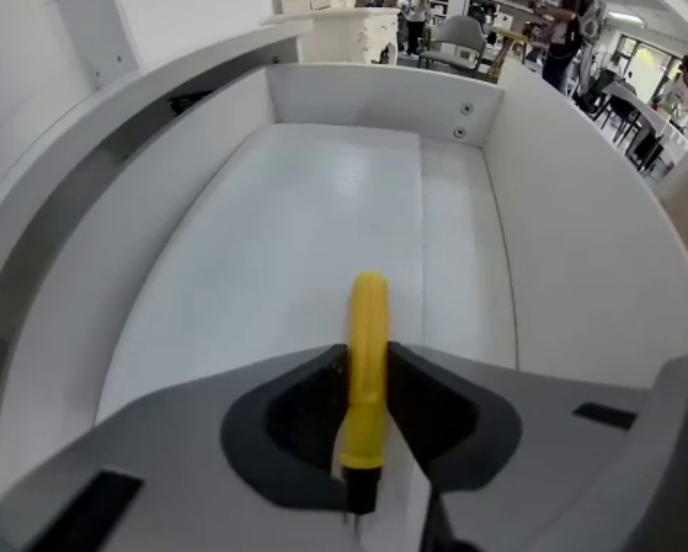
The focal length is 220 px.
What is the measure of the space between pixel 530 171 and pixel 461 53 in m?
3.698

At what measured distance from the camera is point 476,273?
15.1cm

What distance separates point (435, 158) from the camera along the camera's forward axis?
0.211 m

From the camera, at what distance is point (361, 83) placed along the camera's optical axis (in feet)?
0.632

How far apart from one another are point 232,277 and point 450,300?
15.0 centimetres

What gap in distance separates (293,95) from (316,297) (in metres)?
0.261

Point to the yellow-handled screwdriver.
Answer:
(365,350)

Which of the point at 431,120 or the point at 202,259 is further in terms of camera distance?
the point at 431,120

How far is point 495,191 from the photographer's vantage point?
0.183m

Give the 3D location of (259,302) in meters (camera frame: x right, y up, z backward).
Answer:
(-0.052, -0.017, -0.134)

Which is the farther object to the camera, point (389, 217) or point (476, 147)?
point (476, 147)

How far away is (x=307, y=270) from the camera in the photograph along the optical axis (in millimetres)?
143

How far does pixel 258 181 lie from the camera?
0.599ft

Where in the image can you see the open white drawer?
[576,248]

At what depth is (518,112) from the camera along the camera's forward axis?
13.0 cm

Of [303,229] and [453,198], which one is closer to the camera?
[303,229]

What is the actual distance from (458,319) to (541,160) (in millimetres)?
130

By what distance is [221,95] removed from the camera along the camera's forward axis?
0.519ft

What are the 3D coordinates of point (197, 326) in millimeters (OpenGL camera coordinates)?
(-93, -34, -128)
